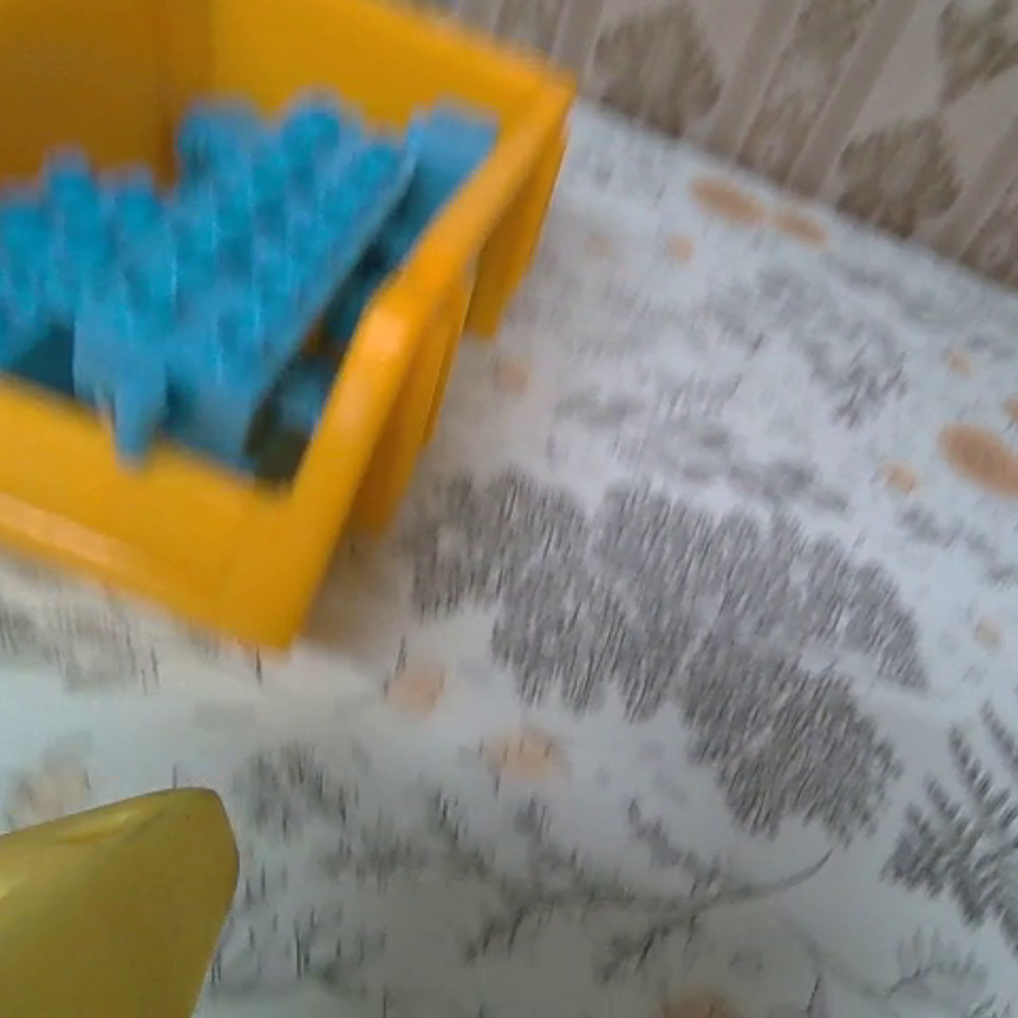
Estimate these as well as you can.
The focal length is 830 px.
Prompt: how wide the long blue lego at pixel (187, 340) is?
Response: 3.4 centimetres.

